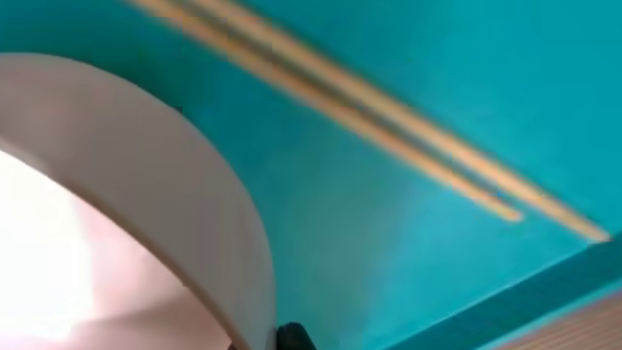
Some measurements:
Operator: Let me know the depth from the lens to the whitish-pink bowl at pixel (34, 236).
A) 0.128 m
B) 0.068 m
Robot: A) 0.128 m
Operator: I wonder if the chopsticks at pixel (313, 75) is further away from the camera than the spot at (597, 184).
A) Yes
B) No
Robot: B) No
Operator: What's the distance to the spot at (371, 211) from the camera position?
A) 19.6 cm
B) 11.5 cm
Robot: A) 19.6 cm
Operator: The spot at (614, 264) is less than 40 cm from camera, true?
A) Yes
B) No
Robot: A) Yes
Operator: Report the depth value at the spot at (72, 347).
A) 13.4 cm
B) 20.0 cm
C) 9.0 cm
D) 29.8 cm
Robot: A) 13.4 cm
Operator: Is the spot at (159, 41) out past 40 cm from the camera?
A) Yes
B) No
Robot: B) No
